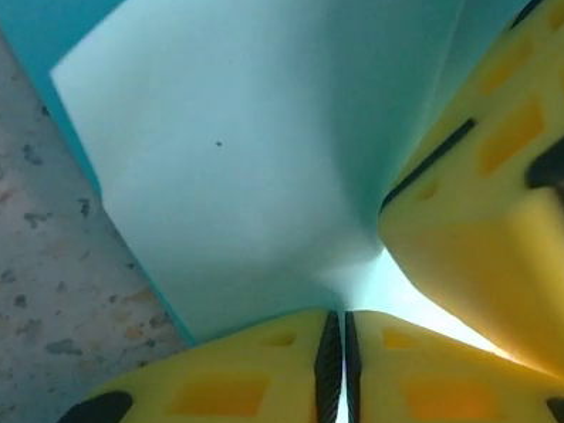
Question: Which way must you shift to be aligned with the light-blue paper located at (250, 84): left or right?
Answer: left

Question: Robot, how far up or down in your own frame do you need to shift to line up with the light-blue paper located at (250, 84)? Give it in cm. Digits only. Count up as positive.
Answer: 4.2

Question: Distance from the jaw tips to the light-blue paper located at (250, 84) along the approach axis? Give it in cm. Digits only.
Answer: 0.9

